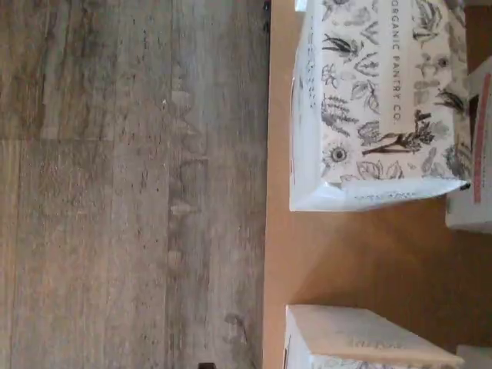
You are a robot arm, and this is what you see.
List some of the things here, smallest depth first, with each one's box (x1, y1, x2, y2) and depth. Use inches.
- white patterned box: [290, 0, 471, 211], 7.8 in
- white patterned box: [284, 305, 463, 369], 8.9 in

